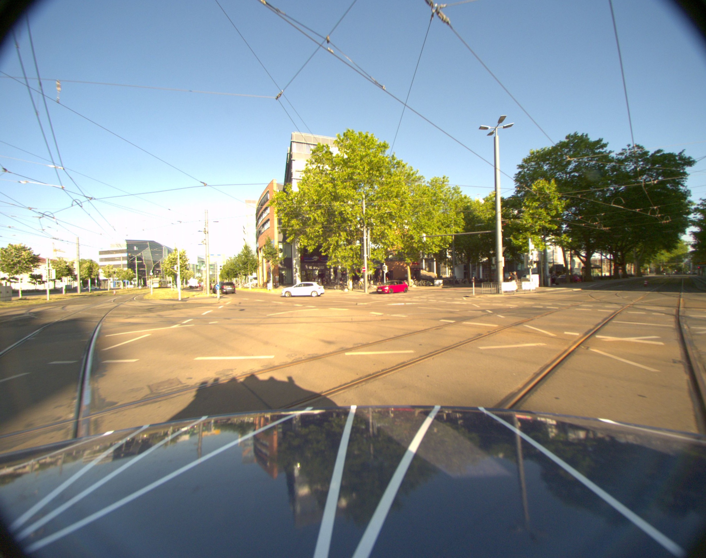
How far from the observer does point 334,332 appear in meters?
7.75

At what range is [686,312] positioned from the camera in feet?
34.6

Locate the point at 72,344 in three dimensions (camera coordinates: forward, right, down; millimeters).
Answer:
(7041, -8006, 1788)

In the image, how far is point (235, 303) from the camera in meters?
18.5

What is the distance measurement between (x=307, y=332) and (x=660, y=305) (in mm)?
17736

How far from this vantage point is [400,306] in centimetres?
1450

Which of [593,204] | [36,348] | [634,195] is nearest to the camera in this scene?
[36,348]

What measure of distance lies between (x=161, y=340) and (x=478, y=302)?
16358 mm

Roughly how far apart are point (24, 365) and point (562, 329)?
538 inches

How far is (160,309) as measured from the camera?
619 inches

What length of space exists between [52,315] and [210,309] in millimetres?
8294

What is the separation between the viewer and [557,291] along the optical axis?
24058mm

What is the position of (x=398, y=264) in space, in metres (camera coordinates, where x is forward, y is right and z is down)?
(73.57, 13.16, -4.99)

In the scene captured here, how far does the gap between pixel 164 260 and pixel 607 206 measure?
6873cm

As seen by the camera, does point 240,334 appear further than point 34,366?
Yes

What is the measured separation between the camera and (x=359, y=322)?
31.2ft

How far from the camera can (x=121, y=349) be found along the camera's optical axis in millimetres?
6377

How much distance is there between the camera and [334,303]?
16.8 meters

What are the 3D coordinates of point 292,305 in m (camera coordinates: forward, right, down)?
(16.18, -4.02, 1.53)

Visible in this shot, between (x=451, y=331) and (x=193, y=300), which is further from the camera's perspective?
(x=193, y=300)

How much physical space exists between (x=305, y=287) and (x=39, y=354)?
17.7 metres

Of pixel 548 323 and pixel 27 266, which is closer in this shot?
pixel 548 323

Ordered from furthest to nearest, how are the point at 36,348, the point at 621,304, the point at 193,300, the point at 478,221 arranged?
the point at 478,221 → the point at 193,300 → the point at 621,304 → the point at 36,348
